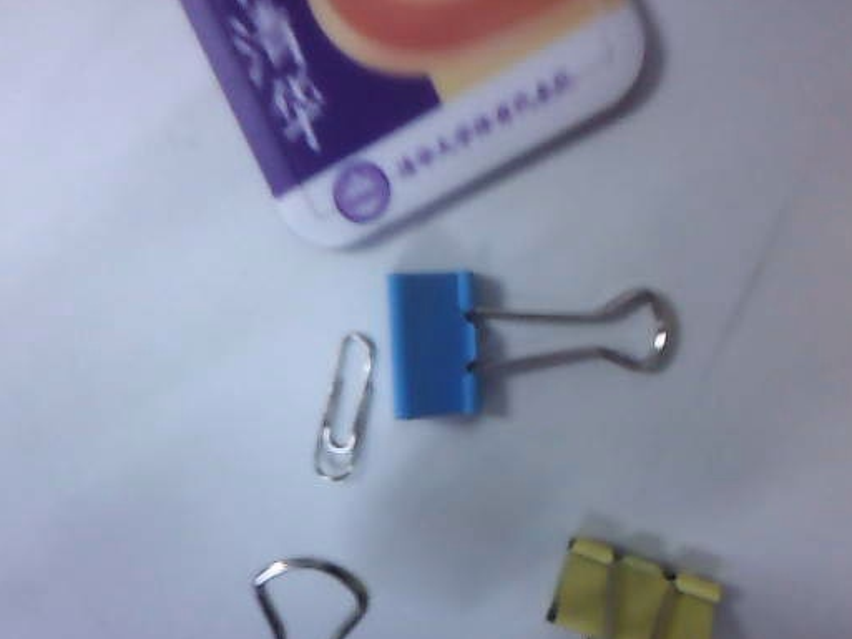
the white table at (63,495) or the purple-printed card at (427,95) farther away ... white table
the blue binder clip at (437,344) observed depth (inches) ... 5.2
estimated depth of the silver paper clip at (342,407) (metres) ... 0.144
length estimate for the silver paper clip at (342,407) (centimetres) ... 2.9
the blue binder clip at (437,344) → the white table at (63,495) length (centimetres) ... 8.6
